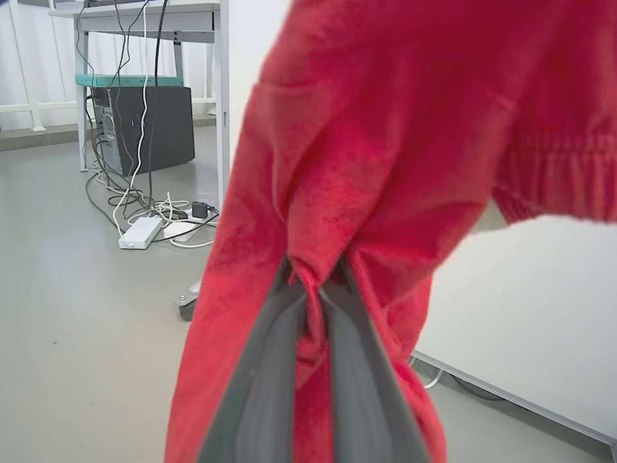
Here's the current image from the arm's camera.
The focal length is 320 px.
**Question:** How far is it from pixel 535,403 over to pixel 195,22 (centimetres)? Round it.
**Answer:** 135 cm

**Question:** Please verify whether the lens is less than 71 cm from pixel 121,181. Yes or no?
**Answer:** No

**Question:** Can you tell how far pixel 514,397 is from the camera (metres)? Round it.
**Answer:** 0.60 m

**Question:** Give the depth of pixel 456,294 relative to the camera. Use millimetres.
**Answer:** 600 mm

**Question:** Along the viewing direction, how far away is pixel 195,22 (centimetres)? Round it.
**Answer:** 99 cm

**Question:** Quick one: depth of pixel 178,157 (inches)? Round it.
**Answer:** 86 in

